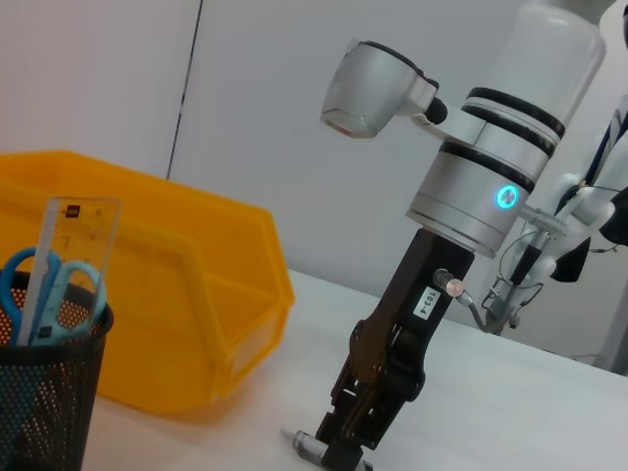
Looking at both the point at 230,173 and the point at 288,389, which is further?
the point at 230,173

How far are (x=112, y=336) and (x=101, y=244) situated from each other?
0.538 ft

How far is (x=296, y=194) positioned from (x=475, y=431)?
1.299 ft

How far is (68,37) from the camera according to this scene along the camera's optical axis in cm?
60.7

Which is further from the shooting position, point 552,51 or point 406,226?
point 406,226

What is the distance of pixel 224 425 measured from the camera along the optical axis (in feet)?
1.458

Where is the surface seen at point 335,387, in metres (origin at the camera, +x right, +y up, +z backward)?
(0.013, -0.093, -0.429)

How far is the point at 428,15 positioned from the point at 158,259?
1.641 feet

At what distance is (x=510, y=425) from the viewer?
55.7cm

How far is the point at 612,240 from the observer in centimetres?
191.7

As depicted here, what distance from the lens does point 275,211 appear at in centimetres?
85.4

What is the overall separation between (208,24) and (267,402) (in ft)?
1.667

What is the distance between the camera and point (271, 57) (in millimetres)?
820

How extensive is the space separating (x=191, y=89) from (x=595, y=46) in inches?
22.01

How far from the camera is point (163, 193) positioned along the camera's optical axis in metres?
0.530

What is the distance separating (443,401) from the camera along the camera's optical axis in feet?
1.862

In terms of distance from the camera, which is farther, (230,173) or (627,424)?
(230,173)

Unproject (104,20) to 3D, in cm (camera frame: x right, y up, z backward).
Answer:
(-19.4, 20.0, -65.1)

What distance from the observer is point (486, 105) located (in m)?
0.388

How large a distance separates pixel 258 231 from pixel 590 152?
6.134 feet

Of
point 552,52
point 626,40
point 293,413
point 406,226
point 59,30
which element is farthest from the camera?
point 626,40

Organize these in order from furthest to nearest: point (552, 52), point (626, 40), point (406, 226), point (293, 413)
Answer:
point (626, 40)
point (406, 226)
point (293, 413)
point (552, 52)

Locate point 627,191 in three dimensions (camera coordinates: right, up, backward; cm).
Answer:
(80.9, 11.5, -187.4)
